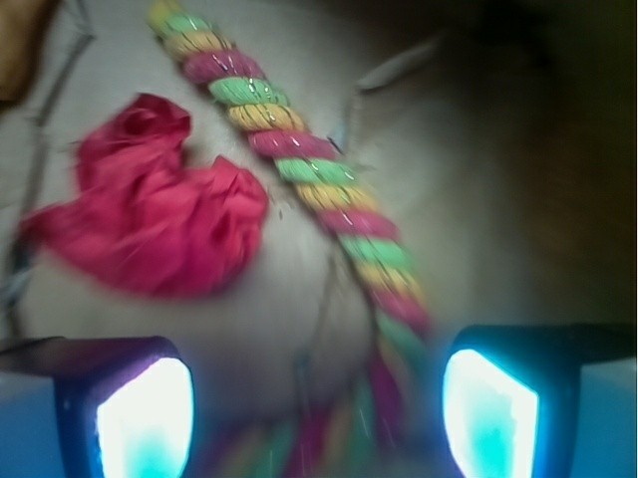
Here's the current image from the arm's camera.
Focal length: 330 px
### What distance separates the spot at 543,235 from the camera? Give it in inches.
4.3 in

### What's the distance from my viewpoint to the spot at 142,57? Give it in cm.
10.8 cm

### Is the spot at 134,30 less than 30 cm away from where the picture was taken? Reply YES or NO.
YES

